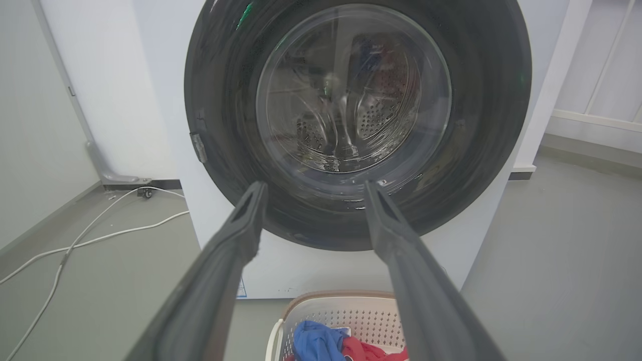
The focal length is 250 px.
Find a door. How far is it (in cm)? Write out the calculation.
Position in the image: (220, 100)
Edge pixels: (188, 125), (522, 125)
Span in the image = 522 - 188 = 334 px
True span ≈ 49.5 cm
Depth = focal length × true span / span in the image = 250 × 49.5 / 334 = 37.1 cm
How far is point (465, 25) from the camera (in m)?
0.31
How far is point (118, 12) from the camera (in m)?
0.80
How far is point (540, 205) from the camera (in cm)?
97.2
